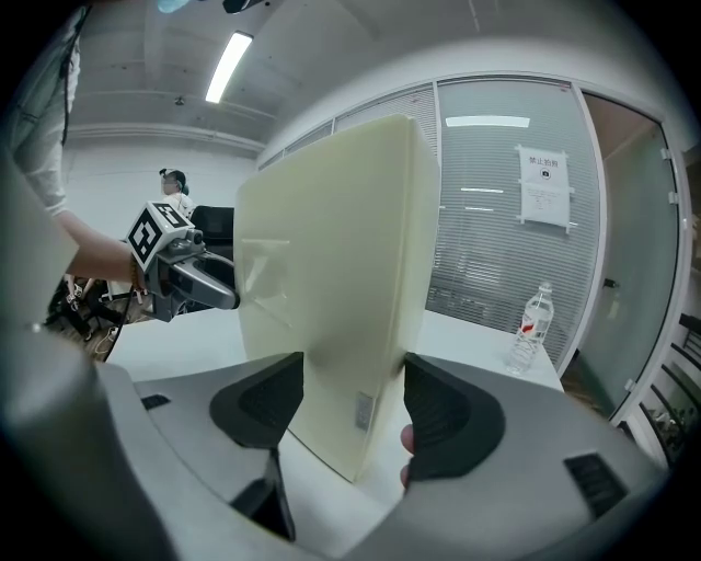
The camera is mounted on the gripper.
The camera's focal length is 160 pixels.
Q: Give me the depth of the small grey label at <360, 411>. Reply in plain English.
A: Its depth is about 88 mm.
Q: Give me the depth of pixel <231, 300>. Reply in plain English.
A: Its depth is about 165 mm.
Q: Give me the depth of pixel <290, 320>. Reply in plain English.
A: Its depth is about 107 mm.
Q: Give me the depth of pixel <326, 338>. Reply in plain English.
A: Its depth is about 92 mm.
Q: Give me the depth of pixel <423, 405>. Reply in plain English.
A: Its depth is about 63 mm.
